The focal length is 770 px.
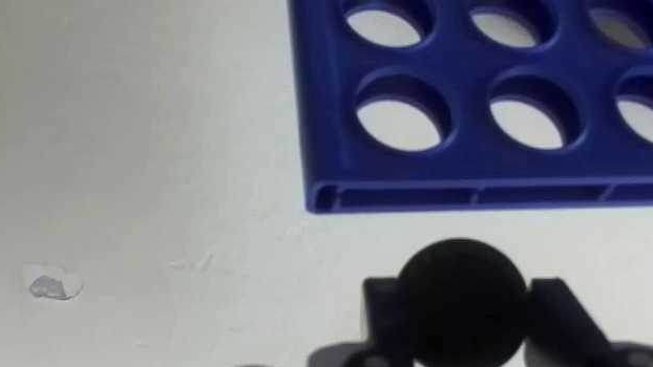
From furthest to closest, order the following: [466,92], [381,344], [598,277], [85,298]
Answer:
[598,277] → [85,298] → [466,92] → [381,344]

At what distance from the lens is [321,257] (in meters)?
0.342

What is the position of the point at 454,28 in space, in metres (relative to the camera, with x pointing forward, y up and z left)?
(0.199, 0.039, -0.032)

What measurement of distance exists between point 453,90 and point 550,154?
2.8 cm

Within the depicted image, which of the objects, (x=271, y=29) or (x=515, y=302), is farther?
(x=271, y=29)

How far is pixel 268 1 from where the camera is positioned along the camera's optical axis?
0.389 meters

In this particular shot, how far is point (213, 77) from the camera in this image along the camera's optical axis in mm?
352

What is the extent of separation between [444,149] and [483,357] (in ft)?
0.161

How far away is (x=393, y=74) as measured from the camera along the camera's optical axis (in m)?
0.189

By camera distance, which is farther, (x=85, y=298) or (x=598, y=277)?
(x=598, y=277)

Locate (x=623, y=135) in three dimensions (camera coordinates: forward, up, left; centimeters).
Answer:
(19.0, 1.2, -7.3)

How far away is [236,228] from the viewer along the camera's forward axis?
0.322 m

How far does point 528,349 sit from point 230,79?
0.741 ft

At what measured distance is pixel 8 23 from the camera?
0.311 metres

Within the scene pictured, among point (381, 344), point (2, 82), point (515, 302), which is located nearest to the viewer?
point (381, 344)

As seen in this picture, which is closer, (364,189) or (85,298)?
(364,189)

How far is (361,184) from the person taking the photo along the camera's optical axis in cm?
17.3

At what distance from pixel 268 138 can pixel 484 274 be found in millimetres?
201

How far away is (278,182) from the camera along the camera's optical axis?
34.5 centimetres

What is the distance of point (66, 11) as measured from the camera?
0.327 meters

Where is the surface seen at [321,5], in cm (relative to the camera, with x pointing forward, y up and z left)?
(19.5, 4.4, 0.1)

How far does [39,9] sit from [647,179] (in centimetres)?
24.8
